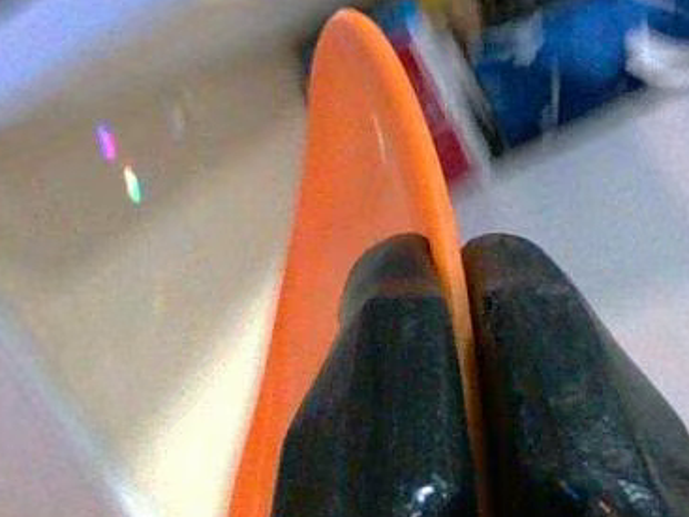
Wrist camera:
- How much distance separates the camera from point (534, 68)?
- 92 centimeters
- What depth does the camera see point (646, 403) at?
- 7 centimeters
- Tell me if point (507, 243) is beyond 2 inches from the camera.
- yes
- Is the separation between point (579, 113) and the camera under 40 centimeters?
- no
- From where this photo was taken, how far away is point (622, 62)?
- 87 centimeters
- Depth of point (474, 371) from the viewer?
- 7 centimeters
